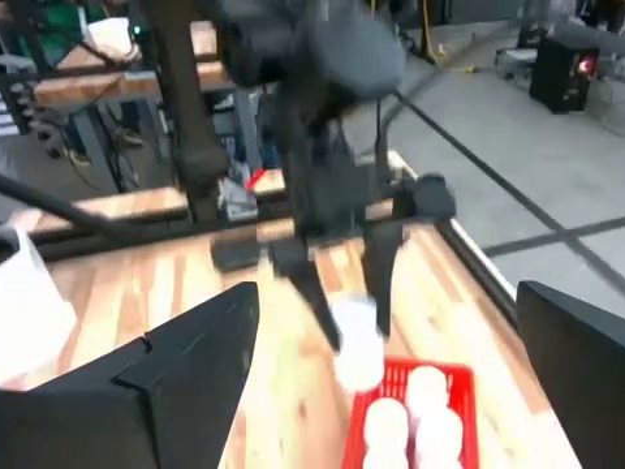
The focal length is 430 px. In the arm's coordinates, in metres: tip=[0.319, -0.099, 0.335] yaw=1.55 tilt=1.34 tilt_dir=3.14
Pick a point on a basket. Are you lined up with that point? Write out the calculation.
Basket: at (469, 420)
Going straight down, the gripper lands: below the image
Offset right in the image ≈ 0.073 m
Offset up in the image ≈ 0.147 m
Image right, in the arm's axes = (cos(yaw), sin(yaw)) = (cos(1.55), sin(1.55)) = (0.021, 1.000)
Image up, in the arm's axes = (-sin(yaw), cos(yaw)) = (-1.000, 0.021)
Move = offset right × image right + offset up × image up = 0.073 × (0.021, 1.000) + 0.147 × (-1.000, 0.021) = (-0.145, 0.076) m
New position = tip + move = (0.319, -0.099) + (-0.145, 0.076) = (0.174, -0.023) m
Length of the move = √((-0.145)² + 0.076²) = 0.164 m
Lined up (within 0.02 m)? 0.164 ≥ 0.02, so no
